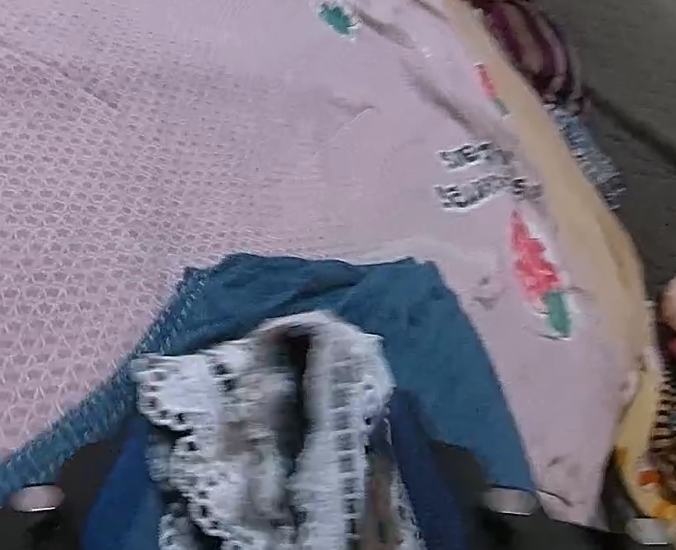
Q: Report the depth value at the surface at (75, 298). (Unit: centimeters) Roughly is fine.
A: The depth is 12 centimeters.
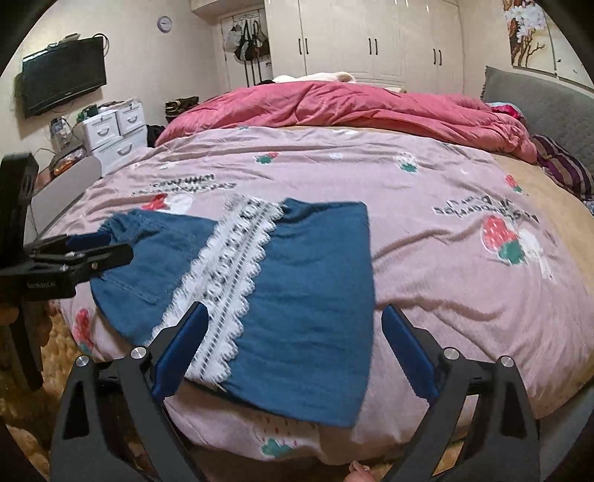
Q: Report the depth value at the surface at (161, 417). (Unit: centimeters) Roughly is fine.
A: The depth is 4 centimeters.
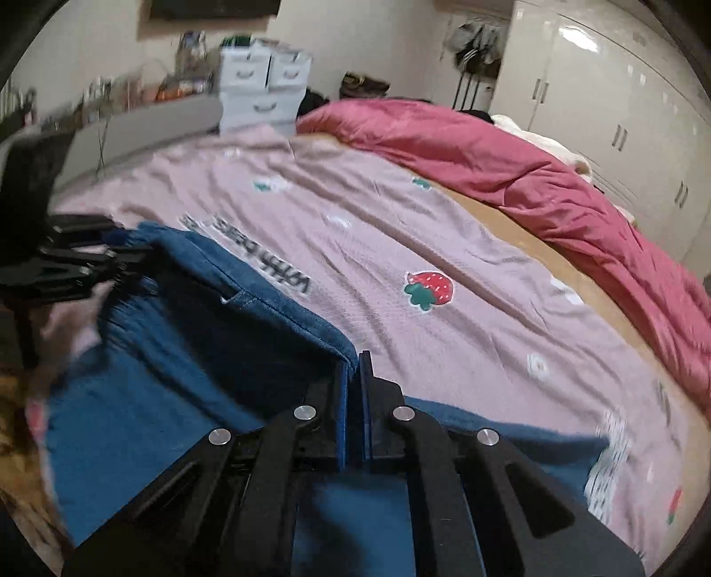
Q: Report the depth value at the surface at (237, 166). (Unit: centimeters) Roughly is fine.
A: The depth is 42 centimeters.
